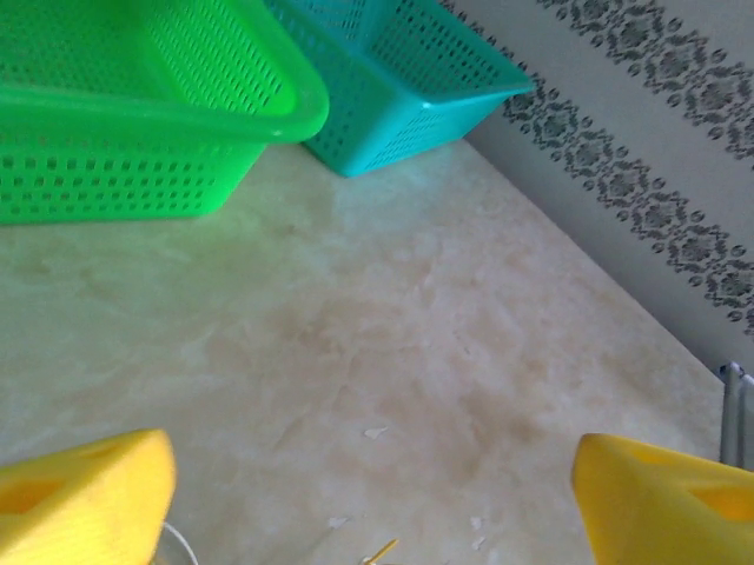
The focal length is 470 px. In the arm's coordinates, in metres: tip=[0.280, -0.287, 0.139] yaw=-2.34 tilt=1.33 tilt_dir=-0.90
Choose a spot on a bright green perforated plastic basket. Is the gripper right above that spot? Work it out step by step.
Bright green perforated plastic basket: at (143, 106)
Where the gripper would land: below the image
Error right in the image ≈ -0.088 m
Error up in the image ≈ 0.130 m
Image right, in the arm's axes = (cos(yaw), sin(yaw)) = (cos(-2.34), sin(-2.34)) = (-0.696, -0.718)
Image up, in the arm's axes = (-sin(yaw), cos(yaw)) = (0.718, -0.696)
Move = error right * image right + error up * image up = -0.088 * (-0.696, -0.718) + 0.130 * (0.718, -0.696) = (0.155, -0.027) m
Target = tip + move = (0.280, -0.287) + (0.155, -0.027) = (0.435, -0.314) m
Distance to move = sqrt(0.155^2 + (-0.027)^2) = 0.157 m
Lined up (within 0.02 m)? 0.157 >= 0.02, so no
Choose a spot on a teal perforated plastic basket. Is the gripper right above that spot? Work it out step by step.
Teal perforated plastic basket: at (389, 114)
Where the gripper would land: below the image
Error right in the image ≈ 0.030 m
Error up in the image ≈ 0.287 m
Image right, in the arm's axes = (cos(yaw), sin(yaw)) = (cos(-2.34), sin(-2.34)) = (-0.696, -0.718)
Image up, in the arm's axes = (-sin(yaw), cos(yaw)) = (0.718, -0.696)
Move = error right * image right + error up * image up = 0.030 * (-0.696, -0.718) + 0.287 * (0.718, -0.696) = (0.185, -0.221) m
Target = tip + move = (0.280, -0.287) + (0.185, -0.221) = (0.465, -0.508) m
Distance to move = sqrt(0.185^2 + (-0.221)^2) = 0.288 m
Lined up (within 0.02 m)? 0.288 >= 0.02, so no
